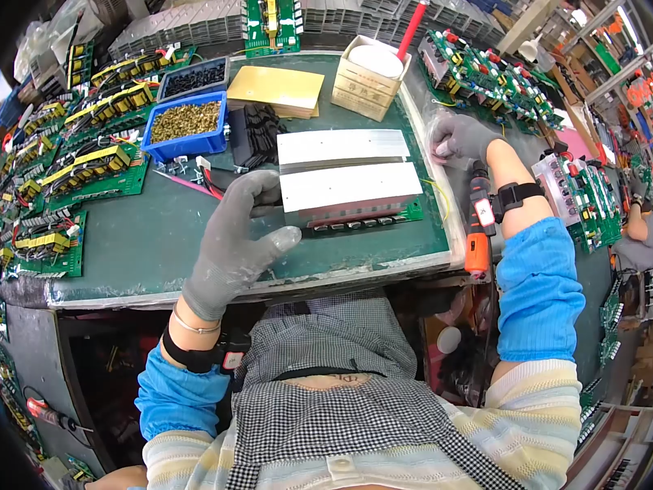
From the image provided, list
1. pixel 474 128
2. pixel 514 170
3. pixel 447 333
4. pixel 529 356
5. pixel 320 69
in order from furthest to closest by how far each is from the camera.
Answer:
pixel 447 333
pixel 320 69
pixel 474 128
pixel 514 170
pixel 529 356

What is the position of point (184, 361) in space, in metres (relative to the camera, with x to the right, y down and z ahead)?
(-0.169, 0.136, 0.238)

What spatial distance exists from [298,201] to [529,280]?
28.1cm

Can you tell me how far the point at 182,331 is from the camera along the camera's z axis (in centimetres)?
23.1

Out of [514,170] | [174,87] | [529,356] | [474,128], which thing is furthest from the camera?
[174,87]

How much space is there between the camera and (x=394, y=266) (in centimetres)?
35.8

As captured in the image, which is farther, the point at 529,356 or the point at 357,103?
the point at 357,103

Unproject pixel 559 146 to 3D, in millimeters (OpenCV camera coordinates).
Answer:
(558, -238, 370)

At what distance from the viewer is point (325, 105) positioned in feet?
1.394

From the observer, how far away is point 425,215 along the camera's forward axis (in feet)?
1.273

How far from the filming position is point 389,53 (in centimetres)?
34.1

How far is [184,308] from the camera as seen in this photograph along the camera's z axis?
239mm

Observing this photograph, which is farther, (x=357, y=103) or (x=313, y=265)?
(x=357, y=103)

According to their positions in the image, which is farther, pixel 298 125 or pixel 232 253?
pixel 298 125

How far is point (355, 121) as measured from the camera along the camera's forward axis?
1.370 ft

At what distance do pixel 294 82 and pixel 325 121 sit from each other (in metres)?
0.095

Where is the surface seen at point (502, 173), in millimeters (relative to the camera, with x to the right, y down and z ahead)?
(236, -97, 267)

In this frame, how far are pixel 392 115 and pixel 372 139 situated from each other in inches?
7.37

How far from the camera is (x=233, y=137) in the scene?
369 millimetres

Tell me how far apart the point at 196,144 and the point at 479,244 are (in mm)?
490

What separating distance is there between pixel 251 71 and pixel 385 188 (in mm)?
345

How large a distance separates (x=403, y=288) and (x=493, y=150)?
0.611 meters

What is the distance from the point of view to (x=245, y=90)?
36.6 centimetres
